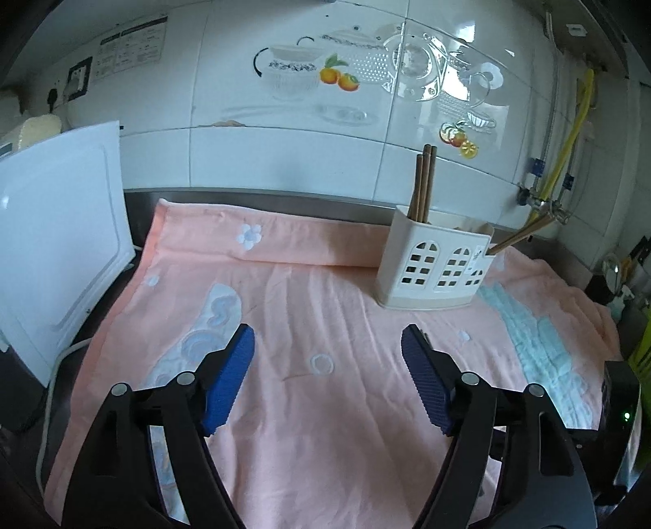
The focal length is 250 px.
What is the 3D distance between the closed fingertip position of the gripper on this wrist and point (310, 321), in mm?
197

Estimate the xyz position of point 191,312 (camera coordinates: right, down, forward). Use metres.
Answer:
(-0.184, 0.066, 0.296)

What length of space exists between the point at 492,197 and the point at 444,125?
0.21 metres

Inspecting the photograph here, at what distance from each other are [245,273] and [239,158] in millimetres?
191

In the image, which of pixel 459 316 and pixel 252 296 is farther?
pixel 459 316

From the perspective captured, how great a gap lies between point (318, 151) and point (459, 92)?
29.2cm

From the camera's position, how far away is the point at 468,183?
43.7 cm

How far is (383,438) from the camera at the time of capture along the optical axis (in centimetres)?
19.5

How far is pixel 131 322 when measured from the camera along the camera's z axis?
24.9cm

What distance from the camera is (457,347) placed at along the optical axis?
31.3 cm

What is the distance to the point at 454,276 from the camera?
0.35m

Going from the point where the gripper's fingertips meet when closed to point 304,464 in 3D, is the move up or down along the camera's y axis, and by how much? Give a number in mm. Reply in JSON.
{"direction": "down", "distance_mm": 140}

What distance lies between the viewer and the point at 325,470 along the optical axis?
0.16 meters

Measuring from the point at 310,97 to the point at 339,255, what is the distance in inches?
10.59

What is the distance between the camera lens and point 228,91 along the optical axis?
0.31 meters

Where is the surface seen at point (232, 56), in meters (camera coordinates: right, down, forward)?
(-0.150, -0.325, 0.273)

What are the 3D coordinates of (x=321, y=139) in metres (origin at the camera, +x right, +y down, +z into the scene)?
(-0.011, -0.201, 0.372)

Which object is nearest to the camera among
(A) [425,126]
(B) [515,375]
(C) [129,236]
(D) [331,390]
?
(D) [331,390]

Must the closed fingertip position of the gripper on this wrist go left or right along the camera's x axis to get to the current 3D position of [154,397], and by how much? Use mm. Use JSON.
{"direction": "left", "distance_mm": 57}

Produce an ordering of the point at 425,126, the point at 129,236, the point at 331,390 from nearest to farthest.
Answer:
the point at 331,390, the point at 129,236, the point at 425,126

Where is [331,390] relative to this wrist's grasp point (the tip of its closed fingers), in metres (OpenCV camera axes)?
(0.004, 0.098, 0.109)

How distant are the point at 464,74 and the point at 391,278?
1.332 ft

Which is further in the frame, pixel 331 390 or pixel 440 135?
pixel 440 135

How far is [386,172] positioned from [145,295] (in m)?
0.44

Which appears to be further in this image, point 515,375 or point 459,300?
point 459,300

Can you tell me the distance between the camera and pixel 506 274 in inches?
20.17

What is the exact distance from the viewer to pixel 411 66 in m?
0.31
